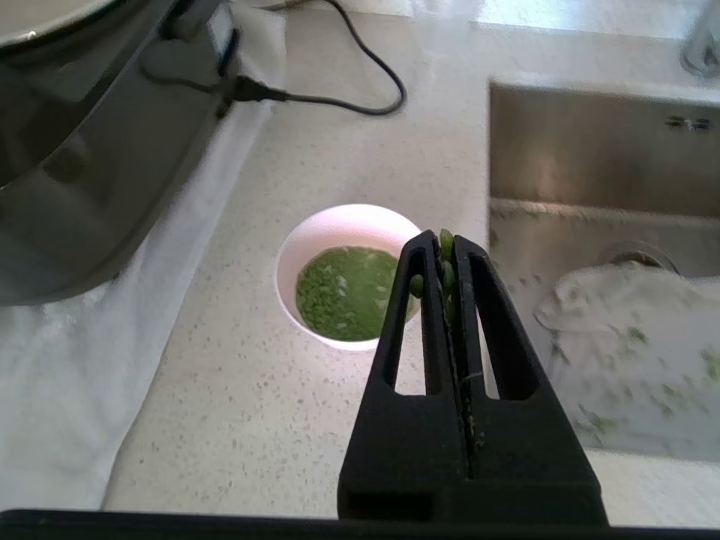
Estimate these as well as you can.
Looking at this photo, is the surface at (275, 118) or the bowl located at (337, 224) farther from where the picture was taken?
surface at (275, 118)
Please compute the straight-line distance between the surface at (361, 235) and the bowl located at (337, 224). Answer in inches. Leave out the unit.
0.9
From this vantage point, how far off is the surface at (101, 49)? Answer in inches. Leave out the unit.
12.3
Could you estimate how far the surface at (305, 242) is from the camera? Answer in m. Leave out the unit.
0.388
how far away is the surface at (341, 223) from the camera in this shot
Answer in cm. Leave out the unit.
39.6
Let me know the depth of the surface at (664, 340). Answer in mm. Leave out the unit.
559
